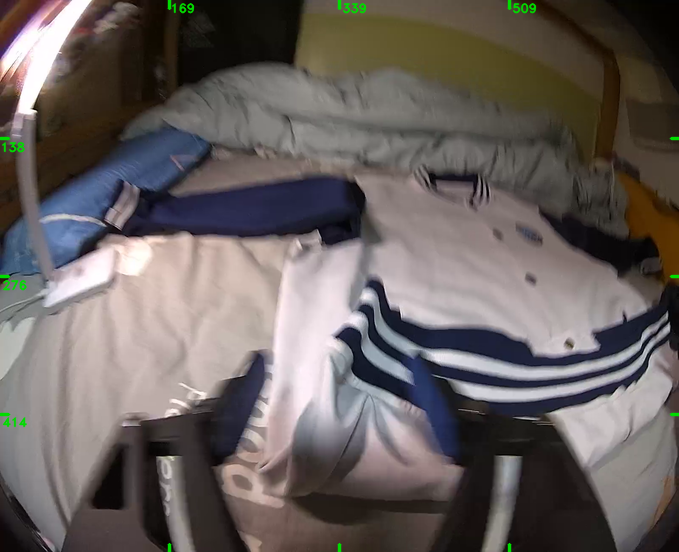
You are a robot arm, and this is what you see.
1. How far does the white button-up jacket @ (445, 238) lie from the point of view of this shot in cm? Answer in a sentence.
The camera sees the white button-up jacket @ (445, 238) at a depth of 37.7 cm.
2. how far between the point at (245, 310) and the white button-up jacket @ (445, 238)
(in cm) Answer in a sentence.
The actual distance between the point at (245, 310) and the white button-up jacket @ (445, 238) is close to 30.7 cm.
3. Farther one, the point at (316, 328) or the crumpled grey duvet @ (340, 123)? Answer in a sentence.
Comparing the crumpled grey duvet @ (340, 123) and the point at (316, 328), the more distant object is the crumpled grey duvet @ (340, 123).
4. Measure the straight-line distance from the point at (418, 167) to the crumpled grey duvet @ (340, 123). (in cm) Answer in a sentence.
The estimated distance from the crumpled grey duvet @ (340, 123) to the point at (418, 167) is 22.3 cm.
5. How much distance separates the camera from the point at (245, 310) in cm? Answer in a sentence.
From the viewpoint of this photo, the point at (245, 310) is 23.4 cm away.
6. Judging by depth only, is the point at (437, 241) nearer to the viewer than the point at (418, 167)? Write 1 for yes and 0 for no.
1
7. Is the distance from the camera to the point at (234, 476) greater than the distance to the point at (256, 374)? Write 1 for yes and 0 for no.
1
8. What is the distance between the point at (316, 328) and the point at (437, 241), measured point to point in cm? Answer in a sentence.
The actual distance between the point at (316, 328) and the point at (437, 241) is close to 24.9 cm.
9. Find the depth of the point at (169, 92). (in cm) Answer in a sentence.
Measured from the camera, the point at (169, 92) is 67.9 cm away.
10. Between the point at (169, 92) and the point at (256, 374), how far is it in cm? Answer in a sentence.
The distance from the point at (256, 374) to the point at (169, 92) is 121.6 cm.
